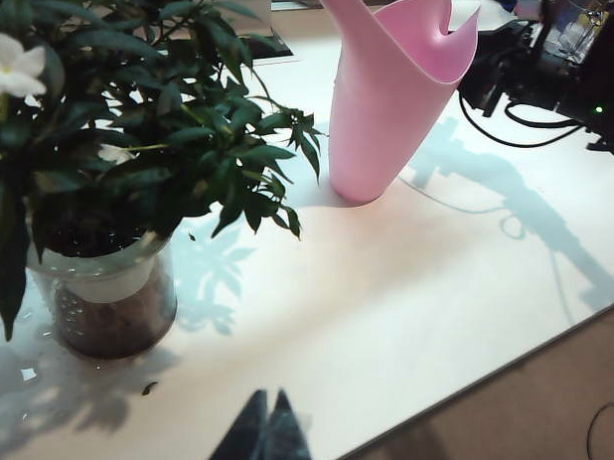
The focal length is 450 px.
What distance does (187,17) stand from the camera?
0.21 metres

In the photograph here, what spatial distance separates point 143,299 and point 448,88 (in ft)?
1.08

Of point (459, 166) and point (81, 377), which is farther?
point (459, 166)

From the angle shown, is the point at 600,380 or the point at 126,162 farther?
the point at 600,380

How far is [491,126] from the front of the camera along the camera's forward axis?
0.73 meters

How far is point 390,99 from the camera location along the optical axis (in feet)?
1.38

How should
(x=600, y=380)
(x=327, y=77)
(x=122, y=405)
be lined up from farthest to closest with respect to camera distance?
(x=600, y=380) > (x=327, y=77) > (x=122, y=405)

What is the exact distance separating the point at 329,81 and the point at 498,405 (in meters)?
0.91

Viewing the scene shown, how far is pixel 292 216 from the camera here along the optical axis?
30.5 cm

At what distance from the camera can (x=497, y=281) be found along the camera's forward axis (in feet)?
1.73

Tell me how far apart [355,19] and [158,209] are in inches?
9.60

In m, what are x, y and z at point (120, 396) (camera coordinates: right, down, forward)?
(-0.155, 0.139, 0.381)

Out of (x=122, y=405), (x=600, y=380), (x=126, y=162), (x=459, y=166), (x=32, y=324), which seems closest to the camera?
(x=126, y=162)

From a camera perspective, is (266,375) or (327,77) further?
(327,77)

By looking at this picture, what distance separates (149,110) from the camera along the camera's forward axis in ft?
0.64

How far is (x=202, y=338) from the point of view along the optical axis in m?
0.42

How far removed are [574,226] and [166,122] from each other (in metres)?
0.60

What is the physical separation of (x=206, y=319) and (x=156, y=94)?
0.28 m

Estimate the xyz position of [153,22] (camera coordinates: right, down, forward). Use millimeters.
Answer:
(-69, -93, 204)

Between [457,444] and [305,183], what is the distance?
0.81 metres

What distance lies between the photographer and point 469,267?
0.53 metres

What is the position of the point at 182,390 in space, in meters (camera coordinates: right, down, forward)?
(-0.107, 0.138, 0.392)

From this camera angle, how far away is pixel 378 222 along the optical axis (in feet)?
1.82
